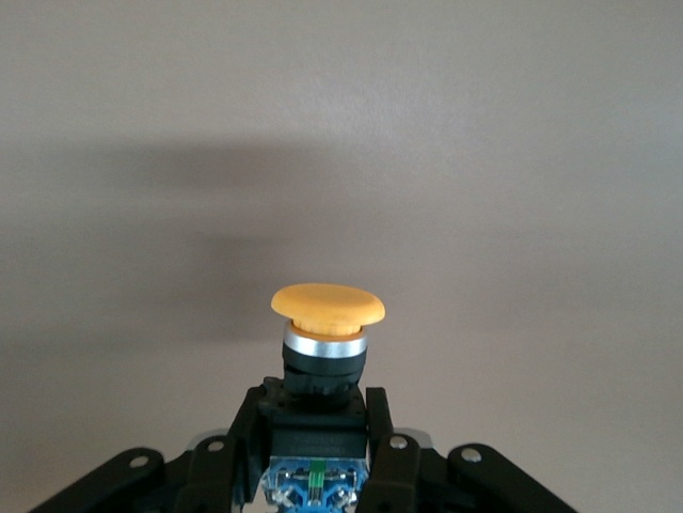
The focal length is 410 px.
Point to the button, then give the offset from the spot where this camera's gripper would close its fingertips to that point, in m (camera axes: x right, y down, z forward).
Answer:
[327, 306], offset (0.005, -0.043, -0.018)

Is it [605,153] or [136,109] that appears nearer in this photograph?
[136,109]

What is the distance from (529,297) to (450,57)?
0.183 m

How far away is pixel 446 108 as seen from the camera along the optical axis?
0.273 metres

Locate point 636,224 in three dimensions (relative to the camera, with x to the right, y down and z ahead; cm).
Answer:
(22.0, -2.5, 30.7)

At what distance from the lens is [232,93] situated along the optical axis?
0.259 meters

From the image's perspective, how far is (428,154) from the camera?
11.02 inches

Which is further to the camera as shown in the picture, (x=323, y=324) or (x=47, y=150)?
(x=47, y=150)

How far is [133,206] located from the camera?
27.1 centimetres

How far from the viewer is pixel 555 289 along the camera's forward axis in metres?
0.316

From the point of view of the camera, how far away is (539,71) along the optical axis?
271 mm

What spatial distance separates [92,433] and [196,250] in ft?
0.554

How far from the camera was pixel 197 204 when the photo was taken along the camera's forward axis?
10.82 inches

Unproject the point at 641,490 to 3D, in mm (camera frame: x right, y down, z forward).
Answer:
(275, 214, 379)

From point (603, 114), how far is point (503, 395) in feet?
0.736

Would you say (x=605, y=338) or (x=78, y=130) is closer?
(x=78, y=130)

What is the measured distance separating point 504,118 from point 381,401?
0.715 feet

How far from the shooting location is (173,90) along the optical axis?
0.255 meters
